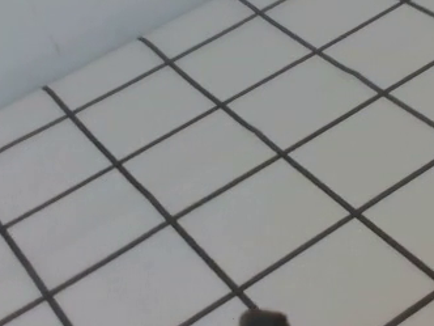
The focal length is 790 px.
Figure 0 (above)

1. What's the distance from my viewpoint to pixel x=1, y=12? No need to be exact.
about 34 cm
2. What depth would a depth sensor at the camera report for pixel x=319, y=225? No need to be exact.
about 26 cm
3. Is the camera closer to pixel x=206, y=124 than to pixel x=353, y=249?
no
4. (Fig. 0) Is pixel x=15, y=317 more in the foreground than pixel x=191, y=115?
yes
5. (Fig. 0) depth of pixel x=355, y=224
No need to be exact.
about 26 cm
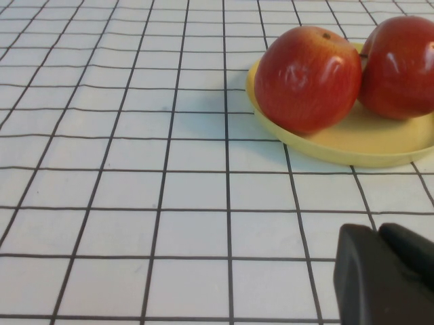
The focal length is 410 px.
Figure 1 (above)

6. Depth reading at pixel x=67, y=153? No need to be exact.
about 33 cm
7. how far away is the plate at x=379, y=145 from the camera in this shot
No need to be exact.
about 33 cm
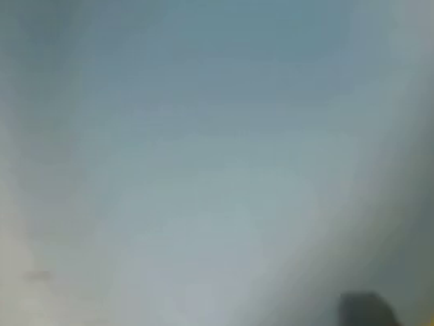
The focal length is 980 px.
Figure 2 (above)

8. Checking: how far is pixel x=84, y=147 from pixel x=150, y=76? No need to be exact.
about 2 cm
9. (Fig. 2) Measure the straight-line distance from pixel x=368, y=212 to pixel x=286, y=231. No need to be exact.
about 2 cm
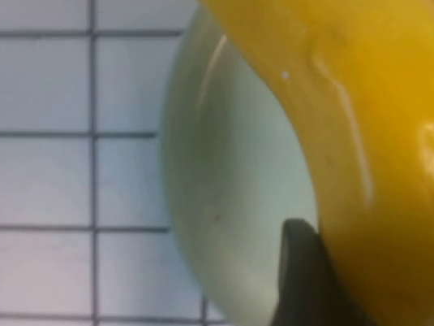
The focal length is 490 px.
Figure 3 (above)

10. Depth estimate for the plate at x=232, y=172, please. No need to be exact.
about 21 cm
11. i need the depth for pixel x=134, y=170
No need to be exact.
about 21 cm
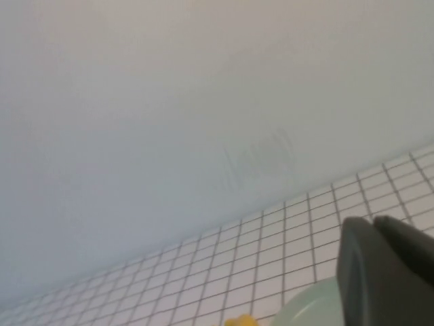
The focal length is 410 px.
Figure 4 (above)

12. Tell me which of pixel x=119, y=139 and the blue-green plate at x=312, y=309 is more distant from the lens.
pixel x=119, y=139
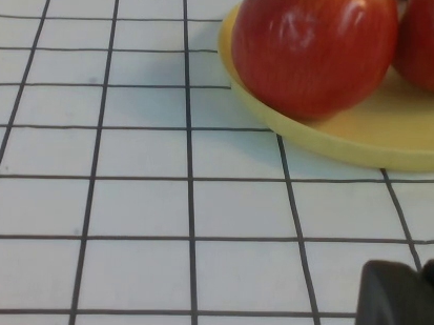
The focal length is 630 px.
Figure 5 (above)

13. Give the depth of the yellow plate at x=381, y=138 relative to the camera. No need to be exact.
about 34 cm
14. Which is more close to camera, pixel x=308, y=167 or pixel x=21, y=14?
pixel x=308, y=167
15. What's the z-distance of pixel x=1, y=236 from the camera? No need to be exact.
about 28 cm
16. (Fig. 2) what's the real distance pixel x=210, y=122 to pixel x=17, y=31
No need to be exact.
about 4 cm
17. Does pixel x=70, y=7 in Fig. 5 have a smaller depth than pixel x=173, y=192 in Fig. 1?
no
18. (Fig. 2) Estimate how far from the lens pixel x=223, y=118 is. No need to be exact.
about 20 cm
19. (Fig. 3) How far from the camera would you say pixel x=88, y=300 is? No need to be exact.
about 22 cm
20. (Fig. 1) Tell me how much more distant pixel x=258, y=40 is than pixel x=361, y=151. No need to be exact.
about 16 cm
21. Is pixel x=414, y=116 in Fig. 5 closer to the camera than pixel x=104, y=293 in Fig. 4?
yes
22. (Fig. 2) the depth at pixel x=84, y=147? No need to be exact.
about 20 cm
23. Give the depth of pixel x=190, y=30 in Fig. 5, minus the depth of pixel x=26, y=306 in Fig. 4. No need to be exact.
-62 cm
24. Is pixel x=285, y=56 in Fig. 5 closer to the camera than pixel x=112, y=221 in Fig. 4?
yes
